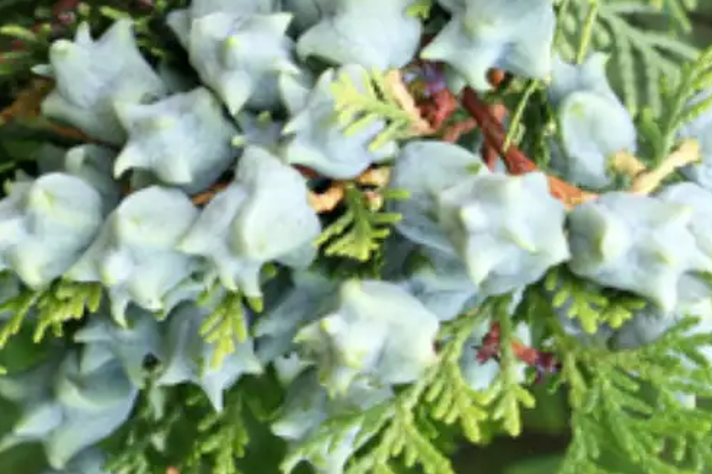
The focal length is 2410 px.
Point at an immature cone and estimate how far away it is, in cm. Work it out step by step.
Position in the image: (256, 223)
Edges: (217, 274), (295, 173)
Size in the image = √((295 − 217)² + (274 − 173)²) = 128 px
True size ≈ 1.5 cm
Distance from the camera = focal length × true size / size in the image = 2410 × 1.5 / 128 = 28.2 cm
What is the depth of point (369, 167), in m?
0.30
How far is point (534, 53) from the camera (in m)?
0.30
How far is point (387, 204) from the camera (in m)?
0.30
